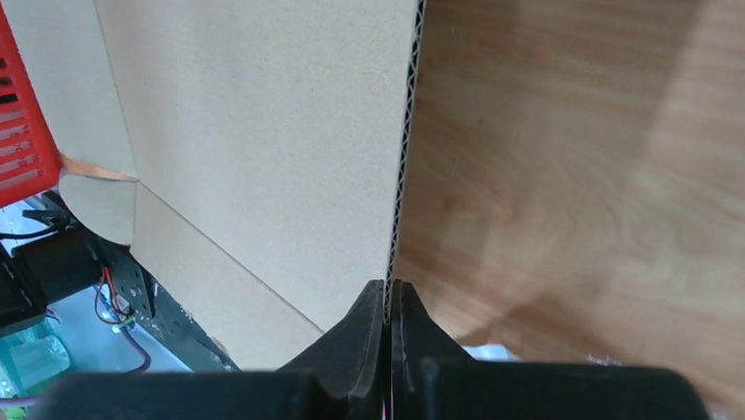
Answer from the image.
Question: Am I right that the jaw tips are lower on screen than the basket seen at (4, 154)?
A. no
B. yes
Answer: B.

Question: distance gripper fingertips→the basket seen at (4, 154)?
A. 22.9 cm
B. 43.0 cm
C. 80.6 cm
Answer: B.

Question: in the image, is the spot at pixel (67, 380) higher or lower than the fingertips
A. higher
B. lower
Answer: B.

